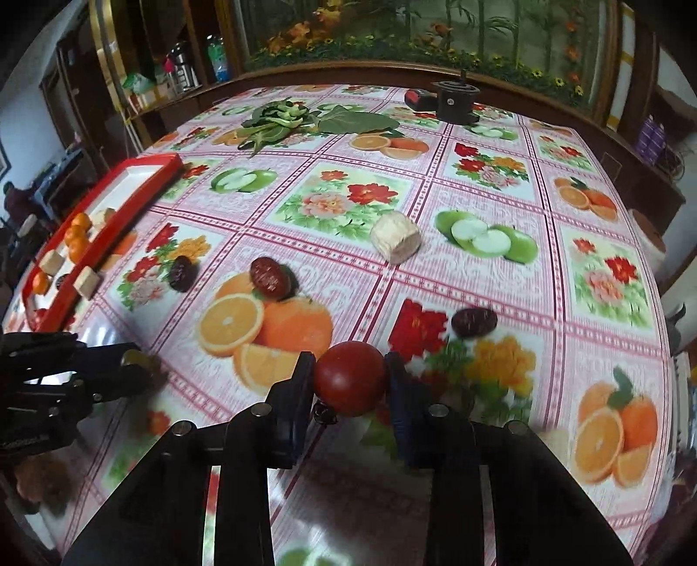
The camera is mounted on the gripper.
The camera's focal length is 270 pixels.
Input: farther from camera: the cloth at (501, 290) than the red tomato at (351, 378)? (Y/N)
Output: Y
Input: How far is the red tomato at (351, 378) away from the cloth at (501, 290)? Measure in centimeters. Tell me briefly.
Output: About 12 cm apart.
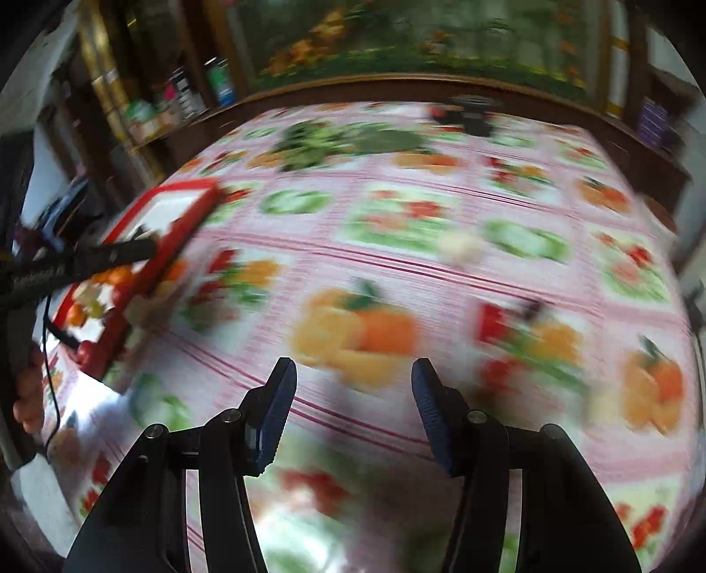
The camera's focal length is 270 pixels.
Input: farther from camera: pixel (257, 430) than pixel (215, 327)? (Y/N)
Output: N
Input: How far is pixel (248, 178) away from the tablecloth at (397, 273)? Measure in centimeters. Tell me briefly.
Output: About 29 cm apart.
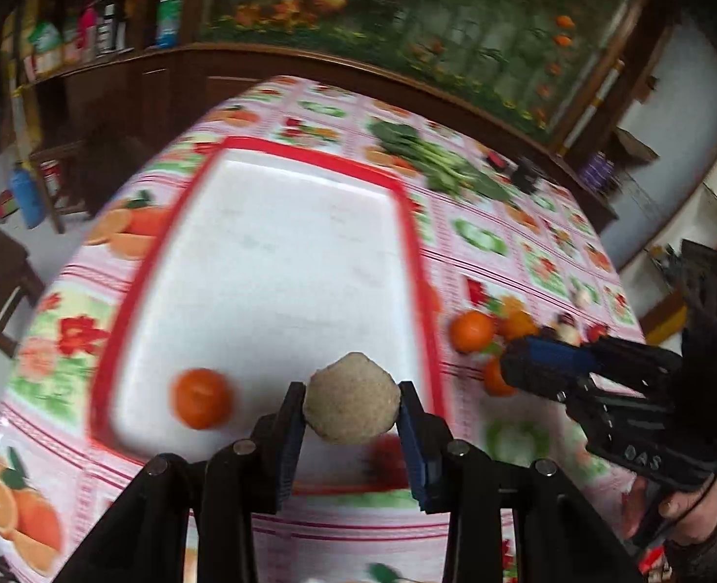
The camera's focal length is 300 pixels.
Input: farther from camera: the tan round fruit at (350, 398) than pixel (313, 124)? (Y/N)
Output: N
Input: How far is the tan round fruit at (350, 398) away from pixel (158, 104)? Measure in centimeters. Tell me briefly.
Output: About 149 cm apart.
